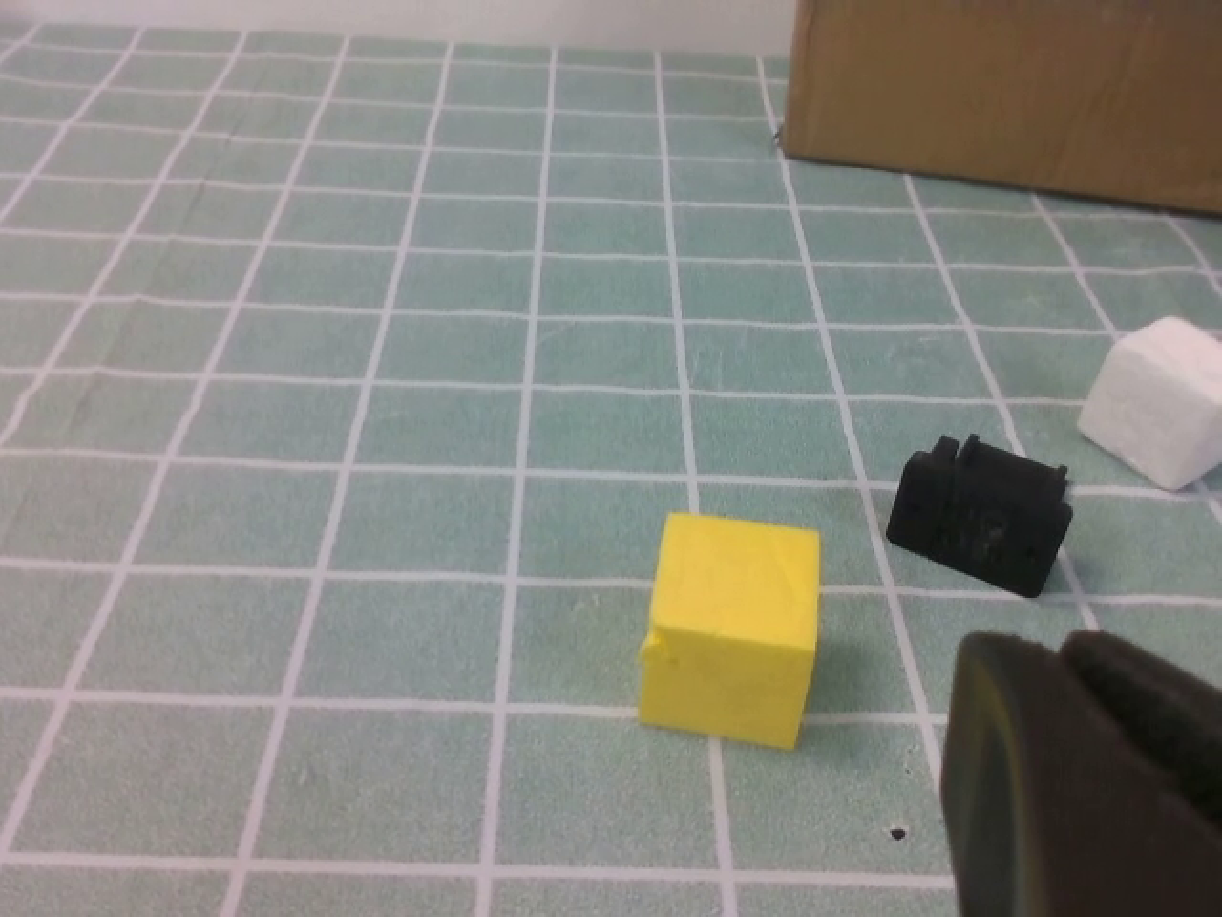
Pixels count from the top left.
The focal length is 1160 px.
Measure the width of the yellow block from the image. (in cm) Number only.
3

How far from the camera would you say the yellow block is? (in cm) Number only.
24

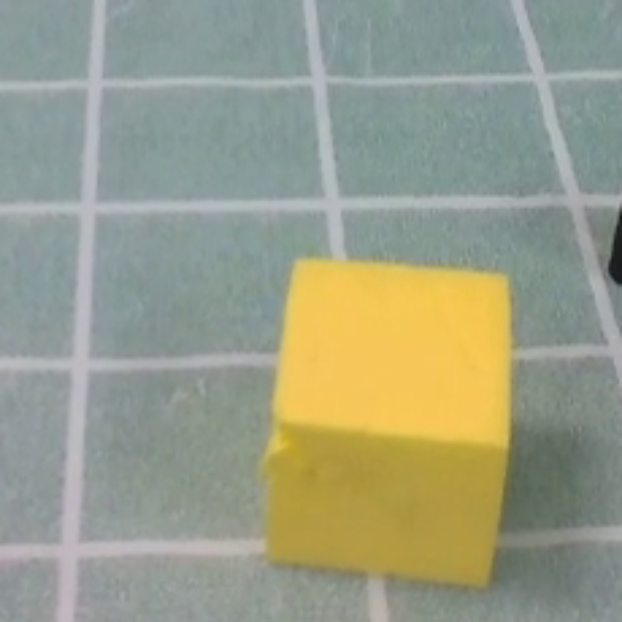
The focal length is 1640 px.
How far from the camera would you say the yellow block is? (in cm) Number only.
24

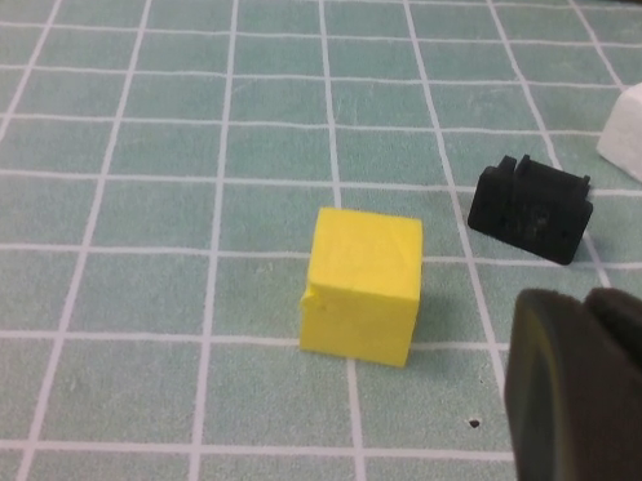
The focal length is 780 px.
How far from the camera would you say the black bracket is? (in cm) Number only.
29

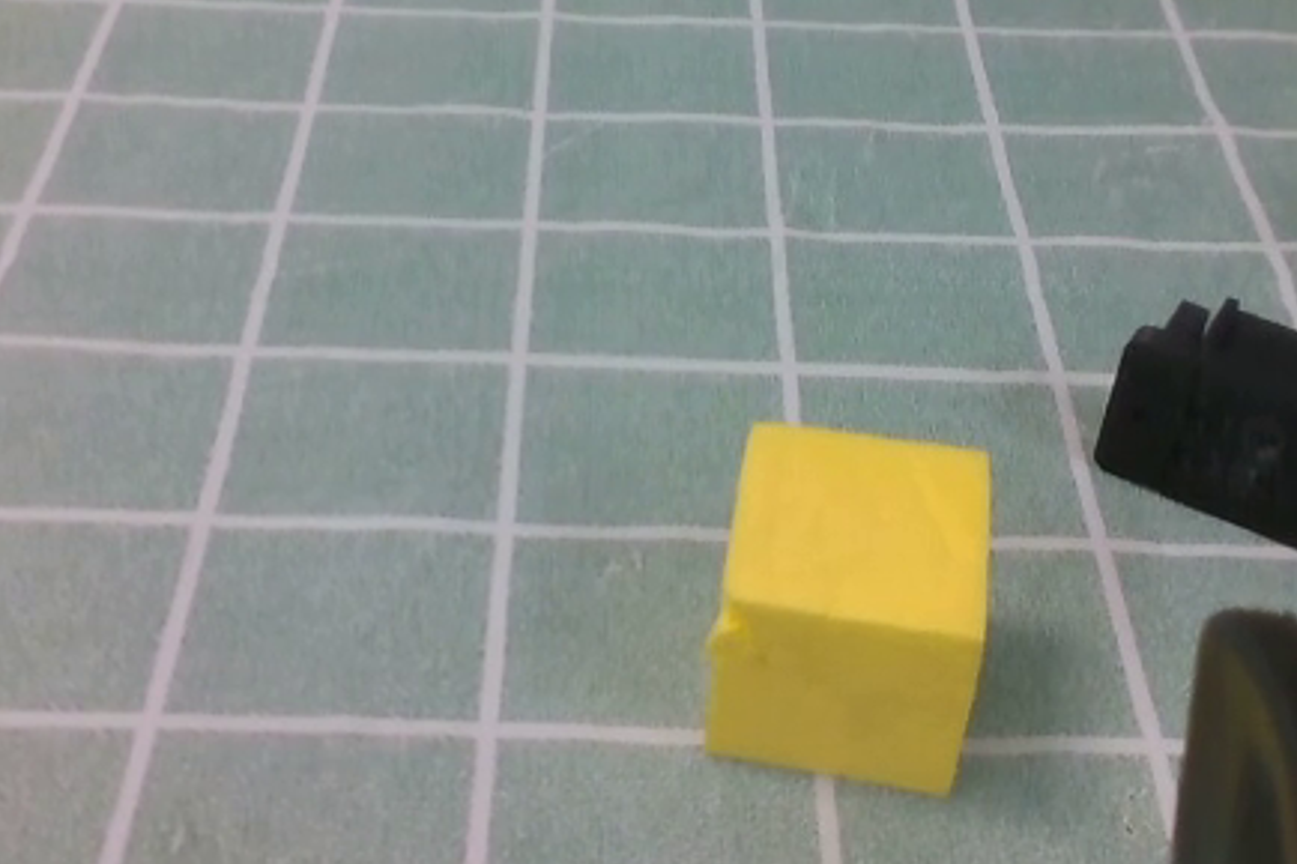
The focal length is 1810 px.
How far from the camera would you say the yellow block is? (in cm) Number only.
24

